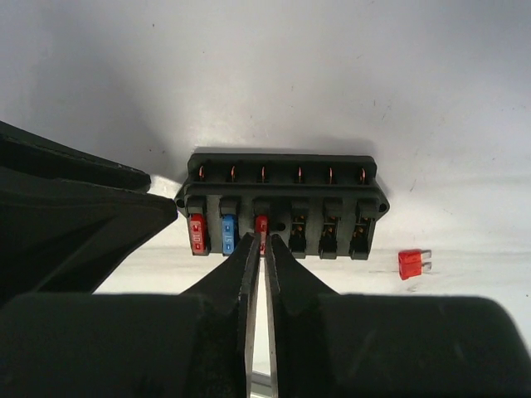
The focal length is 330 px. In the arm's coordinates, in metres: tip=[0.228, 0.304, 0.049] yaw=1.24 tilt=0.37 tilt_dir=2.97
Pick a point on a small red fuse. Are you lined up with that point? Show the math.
Small red fuse: pixel (197, 228)
Spot straight below the gripper: (255, 240)
Gap right in the picture ≈ -0.025 m
Gap up in the picture ≈ 0.008 m
Picture right, in the arm's axes = (cos(yaw), sin(yaw)) = (cos(1.24), sin(1.24)) = (0.325, 0.946)
Picture up, in the arm's axes = (-sin(yaw), cos(yaw)) = (-0.946, 0.325)
Move = gap right * picture right + gap up * picture up = -0.025 * (0.325, 0.946) + 0.008 * (-0.946, 0.325) = (-0.016, -0.021) m
Target = tip + move = (0.228, 0.304) + (-0.016, -0.021) = (0.212, 0.283) m
Distance to move = sqrt((-0.016)^2 + (-0.021)^2) = 0.026 m
Lined up (within 0.02 m)? 0.026 >= 0.02, so no
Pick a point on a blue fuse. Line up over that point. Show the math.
Blue fuse: pixel (229, 220)
Spot straight below the gripper: (255, 240)
Gap right in the picture ≈ -0.011 m
Gap up in the picture ≈ 0.012 m
Picture right, in the arm's axes = (cos(yaw), sin(yaw)) = (cos(1.24), sin(1.24)) = (0.325, 0.946)
Picture up, in the arm's axes = (-sin(yaw), cos(yaw)) = (-0.946, 0.325)
Move = gap right * picture right + gap up * picture up = -0.011 * (0.325, 0.946) + 0.012 * (-0.946, 0.325) = (-0.015, -0.007) m
Target = tip + move = (0.228, 0.304) + (-0.015, -0.007) = (0.213, 0.297) m
Distance to move = sqrt((-0.015)^2 + (-0.007)^2) = 0.017 m
Lined up to begin with (within 0.02 m)? 0.017 < 0.02, so yes
